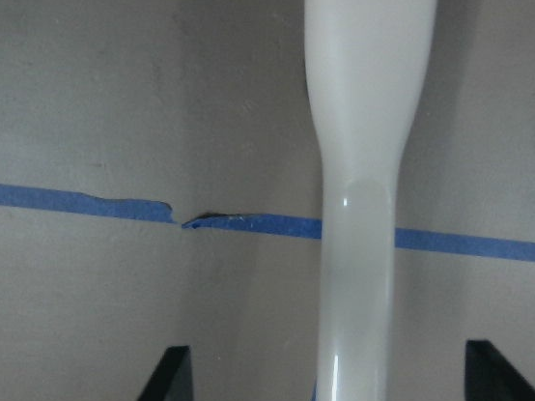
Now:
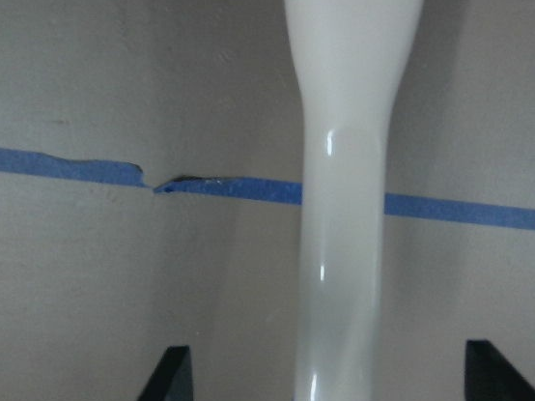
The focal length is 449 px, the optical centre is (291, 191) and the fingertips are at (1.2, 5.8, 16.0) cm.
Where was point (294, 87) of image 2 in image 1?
[311, 135]
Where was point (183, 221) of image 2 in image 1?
[207, 254]
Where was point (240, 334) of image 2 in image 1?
[259, 359]
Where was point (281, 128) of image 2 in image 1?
[298, 169]
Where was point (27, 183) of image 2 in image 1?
[67, 219]
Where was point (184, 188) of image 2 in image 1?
[210, 224]
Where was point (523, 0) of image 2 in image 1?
[517, 55]
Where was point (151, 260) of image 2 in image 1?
[177, 290]
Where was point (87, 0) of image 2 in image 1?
[126, 59]
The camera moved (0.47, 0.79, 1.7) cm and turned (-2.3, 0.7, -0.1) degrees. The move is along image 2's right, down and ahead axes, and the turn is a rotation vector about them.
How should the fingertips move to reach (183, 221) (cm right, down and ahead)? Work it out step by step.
Match in image 1: (207, 254)
Lens distortion: small
Without the rotation = (207, 254) rotated by (2.3, -0.7, 0.1) degrees = (202, 236)
Parallax in x = 202 - 183 = 19 px
Pixels from centre = 202 - 291 = -89 px
Depth = (focal length * move right - pixels from centre * move ahead) / parallax = (449 * 0.47 - (-89) * 1.7) / 19 = (211.03 - (-151.3)) / 19 = 362.33 / 19 = 19.1 cm
Right of the camera = (x - centre x) * depth / focal length = (183 - 291) * 19.1 / 449 = -4.6 cm
Down from the camera = (y - centre y) * depth / focal length = (221 - 191) * 19.1 / 449 = 1.3 cm
Offset = (right, down, depth) - fingertips = (-4.6, 1.3, 19.1) - (1.2, 5.8, 16.0) = (-5.8, -4.5, 3.1) cm
Would closing now pinch that exact spot? no
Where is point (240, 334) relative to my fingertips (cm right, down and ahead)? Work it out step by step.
Match in image 1: (259, 359)
Lens distortion: small, but there's too little parallax to triangulate reliably
Depth ~ 21.4 cm
Right of the camera = (x - centre x) * depth / focal length = (240 - 291) * 21.4 / 449 = -2.4 cm
Down from the camera = (y - centre y) * depth / focal length = (334 - 191) * 21.4 / 449 = 6.8 cm
Offset = (right, down, depth) - fingertips = (-2.4, 6.8, 21.4) - (1.2, 5.8, 16.0) = (-3.6, 1.0, 5.4) cm
Would closing now pinch that exact spot? no
